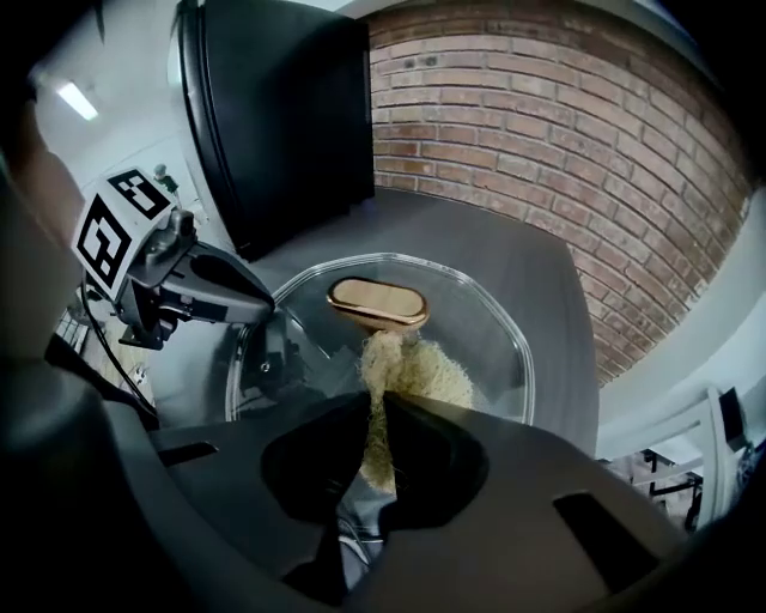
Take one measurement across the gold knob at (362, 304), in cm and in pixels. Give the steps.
Actual size ≈ 7.1 cm
Edges: (326, 297), (427, 318)
Size in the image = √((427 − 326)² + (318 − 297)²) = 103 px
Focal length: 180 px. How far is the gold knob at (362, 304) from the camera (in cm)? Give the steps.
Depth = focal length × actual size / size in the image = 180 × 7.1 / 103 = 12.4 cm
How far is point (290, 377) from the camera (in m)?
0.151
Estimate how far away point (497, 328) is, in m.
0.183
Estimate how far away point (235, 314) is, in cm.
13.7
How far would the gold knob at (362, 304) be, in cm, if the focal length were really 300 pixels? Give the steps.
Depth = focal length × actual size / size in the image = 300 × 7.1 / 103 = 20.7 cm
